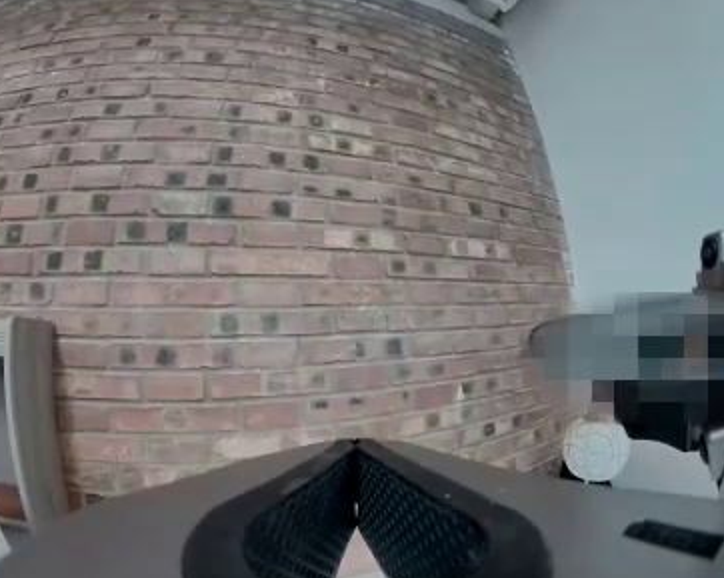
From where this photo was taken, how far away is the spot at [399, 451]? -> roughly 9.5 centimeters
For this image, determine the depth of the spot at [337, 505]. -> roughly 8.6 centimeters
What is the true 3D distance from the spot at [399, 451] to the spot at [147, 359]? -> roughly 54.5 centimeters
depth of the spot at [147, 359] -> roughly 46.1 centimeters
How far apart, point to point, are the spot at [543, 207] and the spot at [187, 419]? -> roughly 114.8 centimeters
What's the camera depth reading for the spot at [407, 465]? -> roughly 8.2 centimeters
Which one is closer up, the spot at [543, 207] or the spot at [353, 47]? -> the spot at [353, 47]
